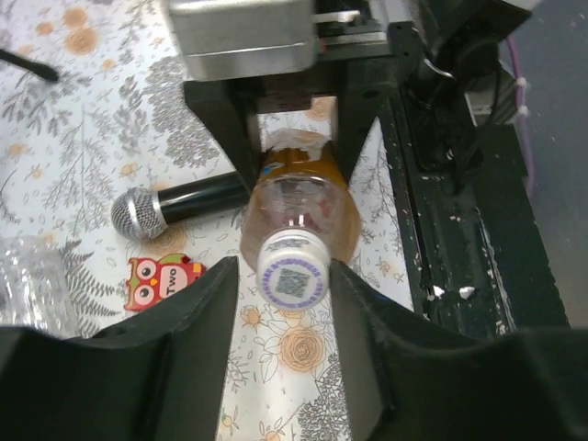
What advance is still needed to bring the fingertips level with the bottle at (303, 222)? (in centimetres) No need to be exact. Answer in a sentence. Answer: To be level with the bottle at (303, 222), the gripper must still advance 2 cm.
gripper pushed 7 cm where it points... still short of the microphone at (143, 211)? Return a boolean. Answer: true
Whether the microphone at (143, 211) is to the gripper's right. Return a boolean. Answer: false
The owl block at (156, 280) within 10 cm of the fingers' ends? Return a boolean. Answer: false
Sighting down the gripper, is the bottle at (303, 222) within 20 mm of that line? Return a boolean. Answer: true
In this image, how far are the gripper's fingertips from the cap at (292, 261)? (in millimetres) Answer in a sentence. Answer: The gap from the gripper tips to the cap at (292, 261) is around 14 mm.
